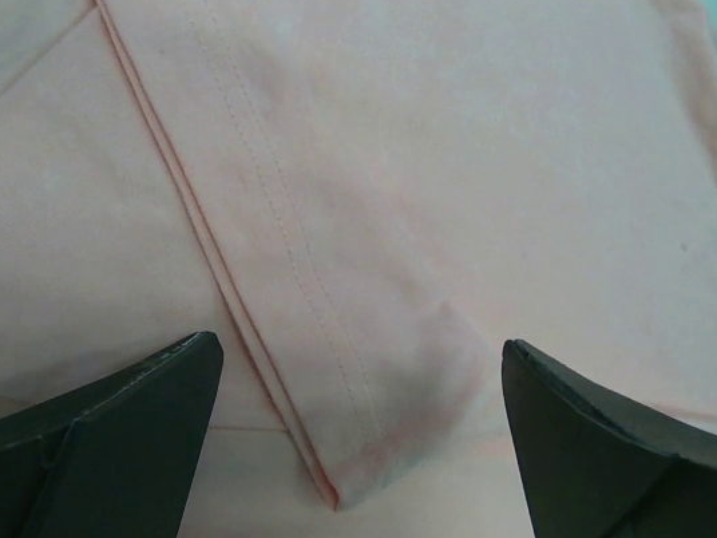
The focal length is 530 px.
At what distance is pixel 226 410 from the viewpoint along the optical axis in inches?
6.08

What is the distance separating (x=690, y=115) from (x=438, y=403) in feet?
0.78

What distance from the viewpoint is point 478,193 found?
0.21 meters

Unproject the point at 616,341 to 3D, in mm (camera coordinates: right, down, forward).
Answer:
(128, 36, 254)

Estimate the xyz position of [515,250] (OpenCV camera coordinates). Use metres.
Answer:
(0.067, -0.008, 0.221)

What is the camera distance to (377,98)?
189 millimetres

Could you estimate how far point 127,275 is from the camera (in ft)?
0.47

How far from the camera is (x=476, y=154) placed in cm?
21.3

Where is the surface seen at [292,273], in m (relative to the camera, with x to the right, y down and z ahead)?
(-0.021, 0.002, 0.166)

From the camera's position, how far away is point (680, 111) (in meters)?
0.29

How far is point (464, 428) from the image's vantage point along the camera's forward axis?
7.61 inches

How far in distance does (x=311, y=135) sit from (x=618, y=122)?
0.17 metres

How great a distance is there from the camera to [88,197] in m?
0.14

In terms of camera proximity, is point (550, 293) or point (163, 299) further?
point (550, 293)

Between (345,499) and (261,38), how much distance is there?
149 mm

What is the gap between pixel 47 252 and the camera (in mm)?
134

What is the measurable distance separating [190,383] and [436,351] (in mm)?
91

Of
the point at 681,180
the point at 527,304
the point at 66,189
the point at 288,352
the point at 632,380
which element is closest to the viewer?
the point at 66,189

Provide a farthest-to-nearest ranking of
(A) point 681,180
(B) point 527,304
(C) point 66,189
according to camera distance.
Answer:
1. (A) point 681,180
2. (B) point 527,304
3. (C) point 66,189

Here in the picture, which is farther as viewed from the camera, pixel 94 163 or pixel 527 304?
pixel 527 304

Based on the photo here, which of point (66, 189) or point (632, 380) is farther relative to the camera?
point (632, 380)

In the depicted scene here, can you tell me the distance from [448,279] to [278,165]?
7.7 centimetres

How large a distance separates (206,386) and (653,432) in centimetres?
10.7
